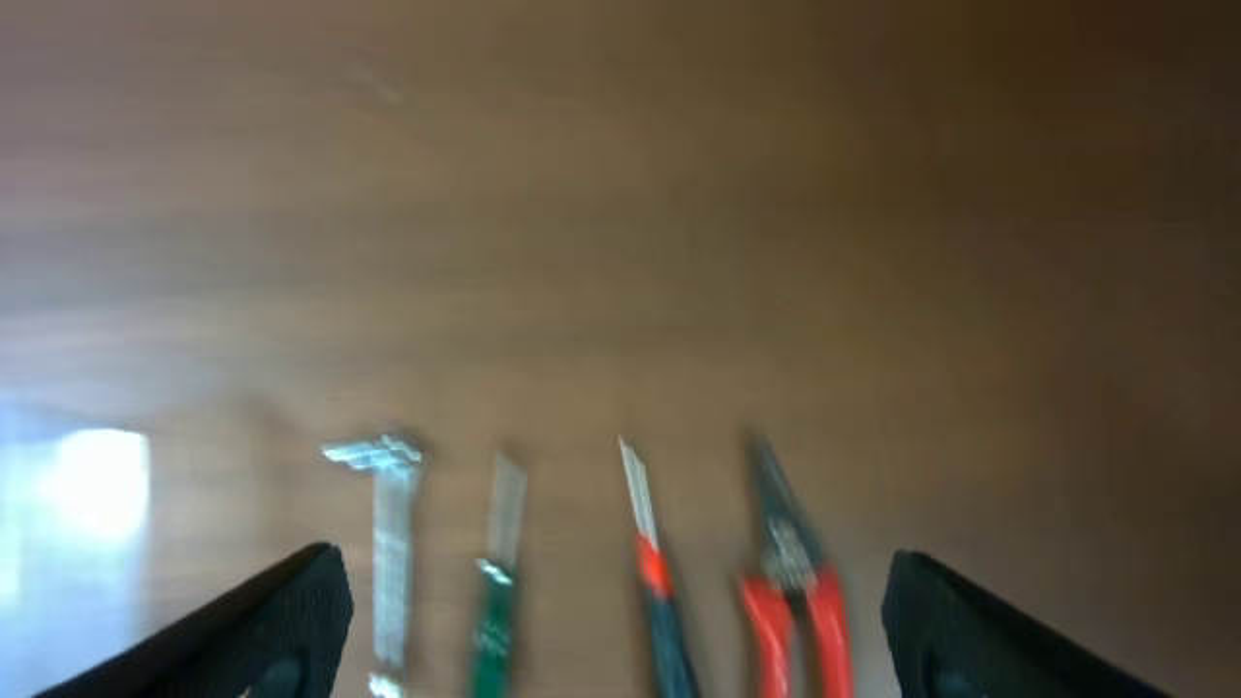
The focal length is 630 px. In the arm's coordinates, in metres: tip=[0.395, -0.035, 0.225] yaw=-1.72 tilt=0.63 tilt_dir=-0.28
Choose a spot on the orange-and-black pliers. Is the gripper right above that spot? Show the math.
Orange-and-black pliers: pixel (795, 598)
Going straight down, the gripper lands at: (574, 501)
Gap right in the picture ≈ 0.113 m
Gap up in the picture ≈ -0.048 m
Picture right, in the arm's axes = (cos(yaw), sin(yaw)) = (cos(-1.72), sin(-1.72)) = (-0.149, -0.989)
Picture up, in the arm's axes = (-sin(yaw), cos(yaw)) = (0.989, -0.149)
Move = gap right · picture right + gap up · picture up = 0.113 · (-0.149, -0.989) + (-0.048) · (0.989, -0.149) = (-0.064, -0.105) m
Goal = tip + move = (0.395, -0.035) + (-0.064, -0.105) = (0.331, -0.140) m
Distance to move = √((-0.064)² + (-0.105)²) = 0.123 m
Lined up (within 0.02 m)? 0.123 ≥ 0.02, so no
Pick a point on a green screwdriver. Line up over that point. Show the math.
Green screwdriver: pixel (493, 631)
Going straight down, the gripper lands at: (574, 501)
Gap right in the picture ≈ -0.040 m
Gap up in the picture ≈ -0.064 m
Picture right, in the arm's axes = (cos(yaw), sin(yaw)) = (cos(-1.72), sin(-1.72)) = (-0.149, -0.989)
Picture up, in the arm's axes = (-sin(yaw), cos(yaw)) = (0.989, -0.149)
Move = gap right · picture right + gap up · picture up = -0.040 · (-0.149, -0.989) + (-0.064) · (0.989, -0.149) = (-0.057, 0.049) m
Goal = tip + move = (0.395, -0.035) + (-0.057, 0.049) = (0.338, 0.014) m
Distance to move = √((-0.057)² + 0.049²) = 0.075 m
Lined up before the move (within 0.02 m)? 0.075 ≥ 0.02, so no
